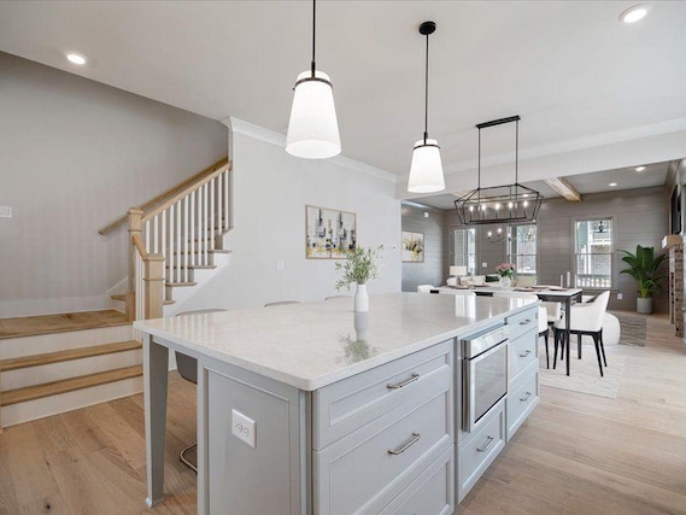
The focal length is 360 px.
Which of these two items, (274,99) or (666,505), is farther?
(274,99)

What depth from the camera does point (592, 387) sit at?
11.2 ft

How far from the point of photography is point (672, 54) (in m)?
3.02

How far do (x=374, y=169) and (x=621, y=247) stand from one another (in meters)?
6.68

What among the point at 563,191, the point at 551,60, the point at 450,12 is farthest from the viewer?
the point at 563,191

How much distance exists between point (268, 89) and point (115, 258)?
2927 millimetres

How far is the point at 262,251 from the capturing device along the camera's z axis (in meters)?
4.59

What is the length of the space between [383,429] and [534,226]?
10398 mm

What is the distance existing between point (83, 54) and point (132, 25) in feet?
2.18

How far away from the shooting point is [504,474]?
6.72ft

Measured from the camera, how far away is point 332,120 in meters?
1.62

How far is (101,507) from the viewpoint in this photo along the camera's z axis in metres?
1.71

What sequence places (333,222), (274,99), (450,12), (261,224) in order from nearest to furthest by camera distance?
1. (450,12)
2. (274,99)
3. (261,224)
4. (333,222)

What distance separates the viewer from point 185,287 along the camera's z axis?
3.79 m

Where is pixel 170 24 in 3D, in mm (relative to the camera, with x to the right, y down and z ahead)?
(-1216, -1638, 2528)

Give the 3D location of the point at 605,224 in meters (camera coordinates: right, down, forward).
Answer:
(6.47, -0.80, 9.13)

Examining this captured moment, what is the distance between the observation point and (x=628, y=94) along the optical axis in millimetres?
3724

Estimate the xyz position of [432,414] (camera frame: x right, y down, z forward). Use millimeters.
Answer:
(354, 626, 1461)

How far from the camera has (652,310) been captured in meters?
8.39

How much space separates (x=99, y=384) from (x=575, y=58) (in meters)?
4.72

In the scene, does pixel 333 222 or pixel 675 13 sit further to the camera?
pixel 333 222

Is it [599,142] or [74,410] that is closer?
[74,410]

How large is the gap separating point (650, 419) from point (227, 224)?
4272 millimetres
